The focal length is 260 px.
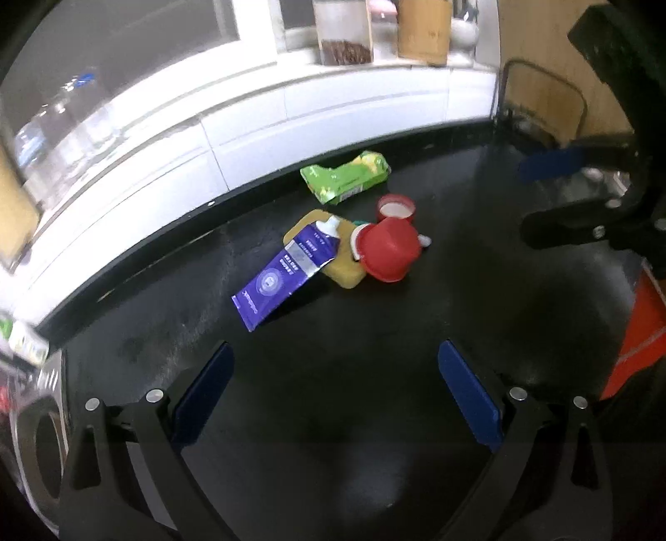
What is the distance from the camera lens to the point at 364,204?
353 millimetres

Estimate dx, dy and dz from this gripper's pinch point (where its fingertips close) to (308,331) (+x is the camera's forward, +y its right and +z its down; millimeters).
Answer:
(121, -26, 27)

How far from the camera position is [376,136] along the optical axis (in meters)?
0.395

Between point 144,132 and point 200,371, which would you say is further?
point 144,132

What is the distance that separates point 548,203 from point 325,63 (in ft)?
1.476

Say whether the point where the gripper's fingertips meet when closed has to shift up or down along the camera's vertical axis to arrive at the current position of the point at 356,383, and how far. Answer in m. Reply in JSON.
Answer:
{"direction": "down", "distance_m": 0.069}

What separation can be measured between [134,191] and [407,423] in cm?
41.8

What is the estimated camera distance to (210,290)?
0.292 m

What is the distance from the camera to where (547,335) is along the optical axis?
0.697 feet

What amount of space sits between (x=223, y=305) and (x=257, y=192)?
173 millimetres

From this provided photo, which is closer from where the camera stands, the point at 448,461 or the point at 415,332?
the point at 448,461

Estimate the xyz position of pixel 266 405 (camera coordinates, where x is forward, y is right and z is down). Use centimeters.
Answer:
(21.0, -6.4, 12.7)

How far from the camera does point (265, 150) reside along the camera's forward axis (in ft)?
1.071

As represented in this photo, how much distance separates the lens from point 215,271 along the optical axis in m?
0.309

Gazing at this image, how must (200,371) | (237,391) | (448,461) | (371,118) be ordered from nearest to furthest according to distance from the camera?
(200,371), (448,461), (237,391), (371,118)

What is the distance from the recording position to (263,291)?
264 mm

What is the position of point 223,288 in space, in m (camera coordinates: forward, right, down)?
(0.292, -0.136, 0.023)

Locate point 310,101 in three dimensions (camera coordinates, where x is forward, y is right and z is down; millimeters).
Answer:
(299, -33, -235)

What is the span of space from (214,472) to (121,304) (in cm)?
28.5

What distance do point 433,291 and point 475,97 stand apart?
1.582ft

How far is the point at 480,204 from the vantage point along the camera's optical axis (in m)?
0.340

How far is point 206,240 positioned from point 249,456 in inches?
11.53

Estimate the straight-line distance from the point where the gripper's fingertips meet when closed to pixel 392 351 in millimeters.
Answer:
123

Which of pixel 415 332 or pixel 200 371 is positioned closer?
pixel 200 371

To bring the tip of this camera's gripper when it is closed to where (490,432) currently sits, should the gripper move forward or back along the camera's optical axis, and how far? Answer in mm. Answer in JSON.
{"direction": "back", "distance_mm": 73}

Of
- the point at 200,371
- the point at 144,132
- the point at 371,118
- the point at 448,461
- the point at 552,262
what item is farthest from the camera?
the point at 371,118

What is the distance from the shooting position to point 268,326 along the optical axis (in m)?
0.259
